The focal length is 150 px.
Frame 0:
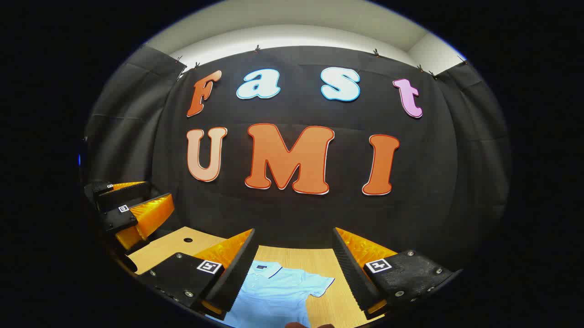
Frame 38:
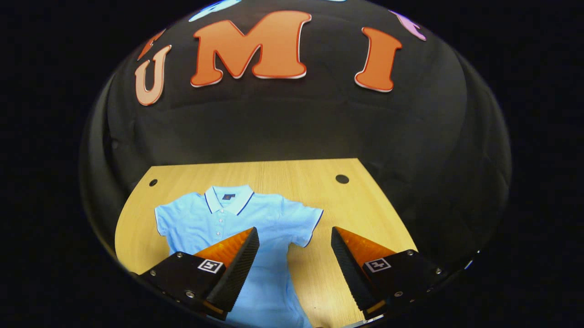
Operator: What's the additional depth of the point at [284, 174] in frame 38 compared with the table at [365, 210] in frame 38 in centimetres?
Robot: 16.2
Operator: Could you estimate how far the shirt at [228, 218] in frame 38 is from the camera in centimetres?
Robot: 36.1
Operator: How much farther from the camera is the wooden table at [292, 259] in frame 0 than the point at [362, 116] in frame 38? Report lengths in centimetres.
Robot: 8.6
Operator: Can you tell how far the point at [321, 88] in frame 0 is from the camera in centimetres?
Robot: 57.3
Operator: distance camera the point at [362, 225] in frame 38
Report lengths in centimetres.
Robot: 33.6
